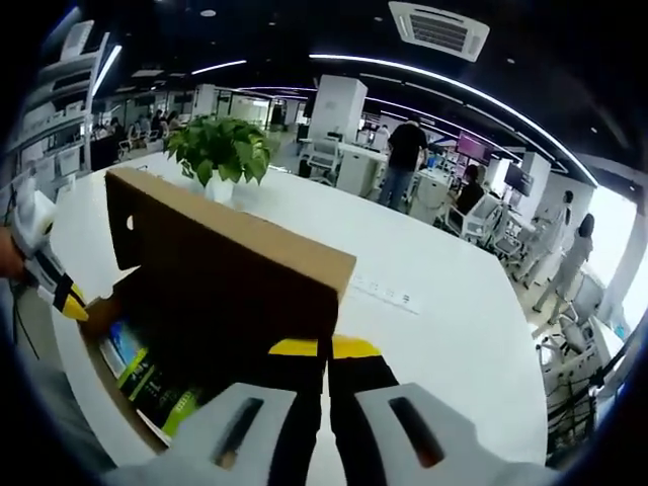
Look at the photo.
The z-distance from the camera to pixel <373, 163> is 3.09 m.
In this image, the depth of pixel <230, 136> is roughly 0.52 m.
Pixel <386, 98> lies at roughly 4.90 m from the camera.
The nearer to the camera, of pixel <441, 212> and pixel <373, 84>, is pixel <441, 212>.
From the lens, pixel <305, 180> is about 1.09 m away.
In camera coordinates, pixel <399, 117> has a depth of 5.08 m.
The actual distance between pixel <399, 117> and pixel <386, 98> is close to 0.68 m.
